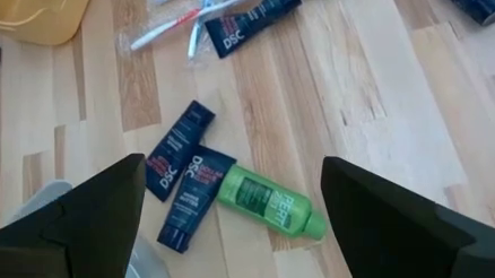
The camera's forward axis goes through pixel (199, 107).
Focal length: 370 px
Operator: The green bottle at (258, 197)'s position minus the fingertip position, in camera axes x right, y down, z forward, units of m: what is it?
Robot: (0.041, 0.060, 0.215)
